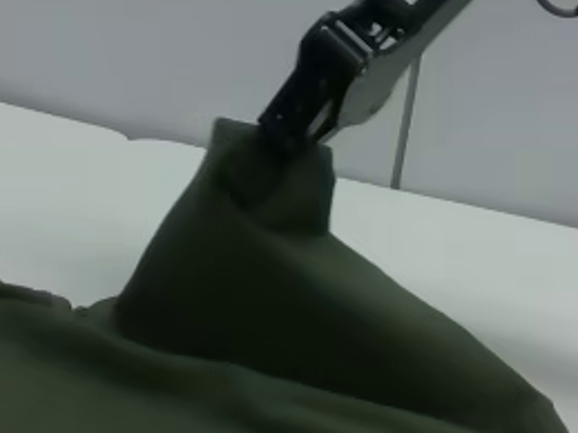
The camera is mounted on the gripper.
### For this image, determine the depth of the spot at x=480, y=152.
0.884 meters

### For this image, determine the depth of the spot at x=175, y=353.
0.573 meters

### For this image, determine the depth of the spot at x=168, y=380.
0.548 meters

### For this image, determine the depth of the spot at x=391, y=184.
0.906 meters

